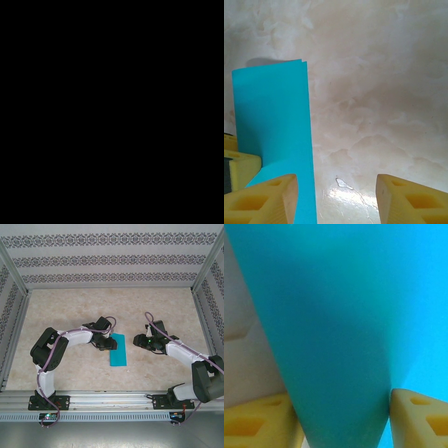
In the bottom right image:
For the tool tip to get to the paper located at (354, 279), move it 0.2 cm right, 4.6 cm up and 0.2 cm forward.
